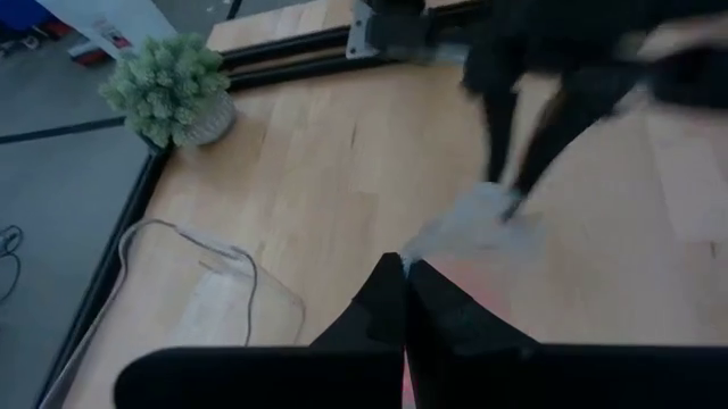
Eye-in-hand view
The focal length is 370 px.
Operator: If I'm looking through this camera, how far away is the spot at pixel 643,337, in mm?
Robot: 277
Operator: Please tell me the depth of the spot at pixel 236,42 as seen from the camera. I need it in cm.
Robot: 62.9
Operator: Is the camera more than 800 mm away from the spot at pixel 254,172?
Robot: nope
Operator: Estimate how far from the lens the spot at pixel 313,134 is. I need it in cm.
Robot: 48.1
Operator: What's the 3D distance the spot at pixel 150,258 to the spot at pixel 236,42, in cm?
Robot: 38.7
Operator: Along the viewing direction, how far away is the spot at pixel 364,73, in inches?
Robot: 19.8
